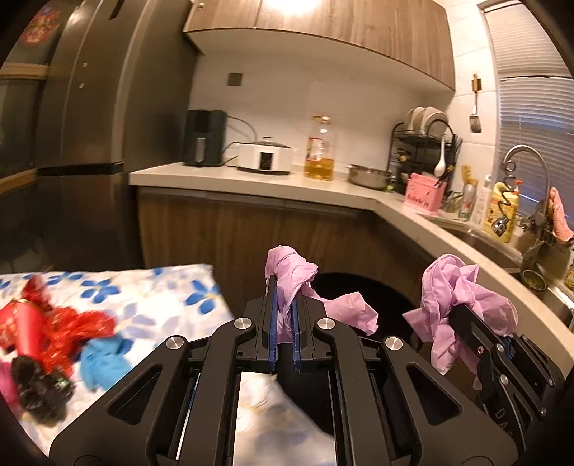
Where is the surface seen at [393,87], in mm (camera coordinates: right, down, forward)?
(730, -945, 1108)

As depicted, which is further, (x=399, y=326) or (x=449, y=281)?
(x=399, y=326)

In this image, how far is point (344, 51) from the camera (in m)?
0.83

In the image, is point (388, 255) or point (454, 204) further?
point (454, 204)

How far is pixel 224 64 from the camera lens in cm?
103.6

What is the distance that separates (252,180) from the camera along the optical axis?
759 millimetres

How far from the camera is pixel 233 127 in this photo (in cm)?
117.7

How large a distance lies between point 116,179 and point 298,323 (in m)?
0.86

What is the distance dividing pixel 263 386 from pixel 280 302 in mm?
222

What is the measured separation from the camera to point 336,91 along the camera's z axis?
1.13 meters

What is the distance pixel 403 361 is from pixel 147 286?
46.2 cm

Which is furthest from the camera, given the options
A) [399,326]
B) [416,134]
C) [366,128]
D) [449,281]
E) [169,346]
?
[366,128]

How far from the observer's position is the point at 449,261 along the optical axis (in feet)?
0.41

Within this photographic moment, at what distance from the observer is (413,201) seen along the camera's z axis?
0.75m

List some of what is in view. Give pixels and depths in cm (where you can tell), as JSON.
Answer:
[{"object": "black bag", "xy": [39, 386]}, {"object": "wooden counter", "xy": [323, 186], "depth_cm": 84.6}, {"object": "crumpled pink glove", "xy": [297, 283], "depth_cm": 10.3}, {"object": "floral table", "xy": [150, 290], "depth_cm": 36.6}, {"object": "blue glove", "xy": [104, 358]}]

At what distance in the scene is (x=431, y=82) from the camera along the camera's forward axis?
83.7 cm

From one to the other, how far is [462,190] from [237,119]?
4.227ft

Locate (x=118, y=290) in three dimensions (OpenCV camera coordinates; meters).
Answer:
(-0.329, 0.124, 0.329)
